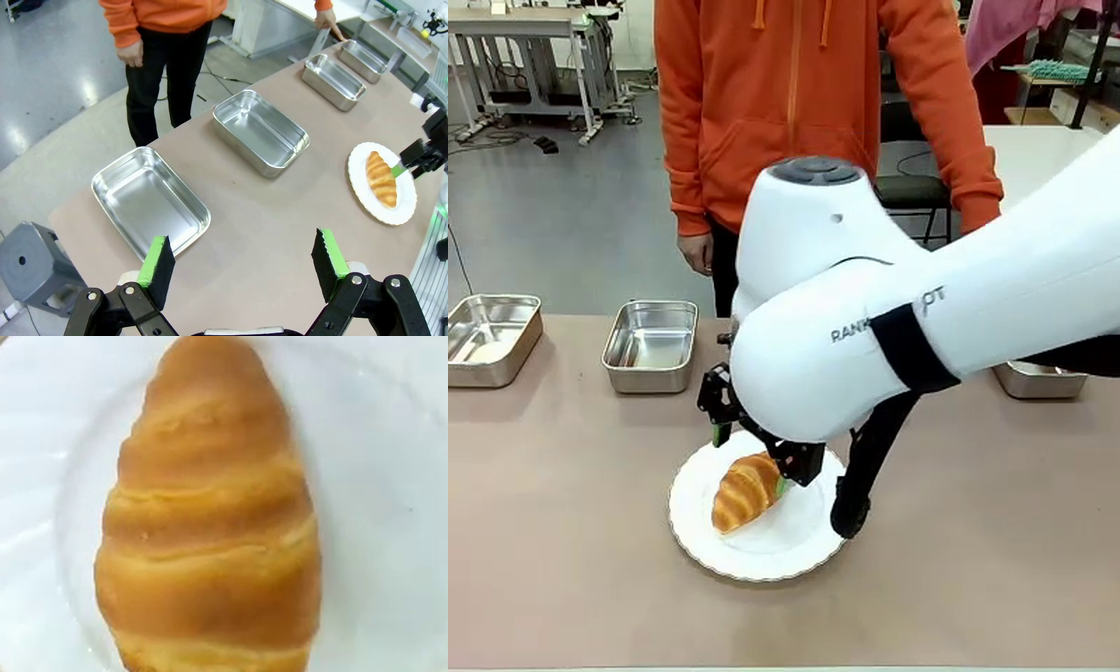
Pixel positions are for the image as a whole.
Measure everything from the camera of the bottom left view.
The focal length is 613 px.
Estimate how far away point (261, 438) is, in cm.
15.8
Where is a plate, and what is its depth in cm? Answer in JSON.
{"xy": [423, 498], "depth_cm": 18.0}
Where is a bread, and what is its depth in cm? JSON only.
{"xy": [210, 541], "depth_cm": 15.9}
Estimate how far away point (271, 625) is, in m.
0.165
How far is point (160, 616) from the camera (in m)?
0.165
